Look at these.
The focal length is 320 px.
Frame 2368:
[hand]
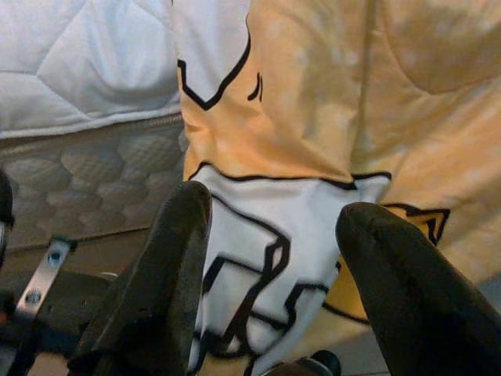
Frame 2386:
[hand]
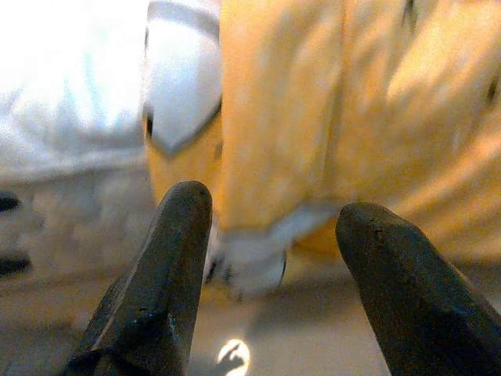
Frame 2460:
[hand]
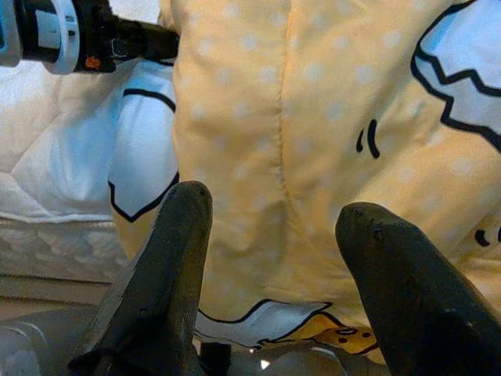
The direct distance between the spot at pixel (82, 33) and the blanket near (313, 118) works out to 0.175 meters.
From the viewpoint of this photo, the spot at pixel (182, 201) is 0.086 meters away.
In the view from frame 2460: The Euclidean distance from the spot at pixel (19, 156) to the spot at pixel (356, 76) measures 0.325 meters.
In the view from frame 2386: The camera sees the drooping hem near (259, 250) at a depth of 0.318 meters.
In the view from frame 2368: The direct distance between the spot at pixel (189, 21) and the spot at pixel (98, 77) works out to 0.100 meters.
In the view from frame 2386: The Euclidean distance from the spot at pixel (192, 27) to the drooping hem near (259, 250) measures 0.207 meters.
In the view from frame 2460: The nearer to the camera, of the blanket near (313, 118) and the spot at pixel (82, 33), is the blanket near (313, 118).
